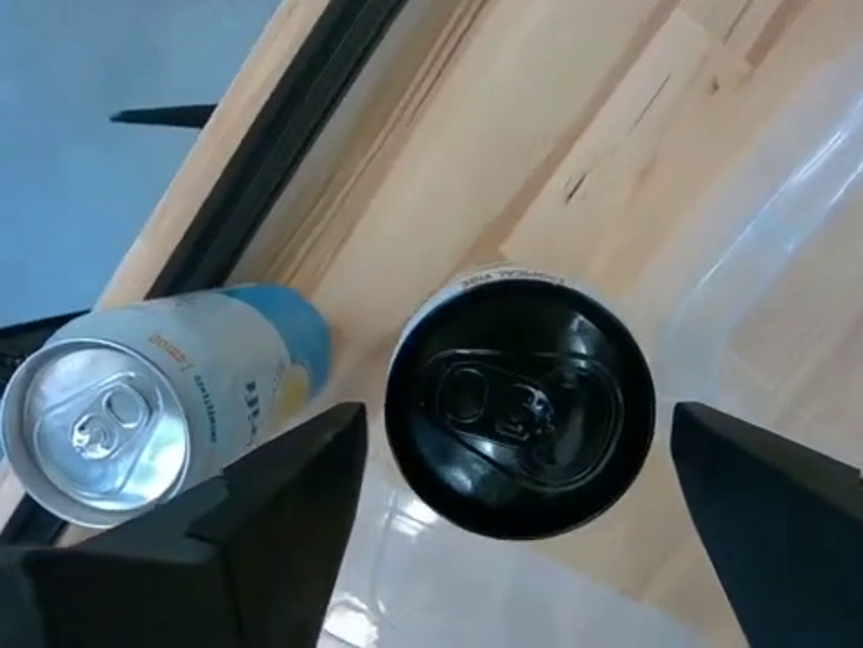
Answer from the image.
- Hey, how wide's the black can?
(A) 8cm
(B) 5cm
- B
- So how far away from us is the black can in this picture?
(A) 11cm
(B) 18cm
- A
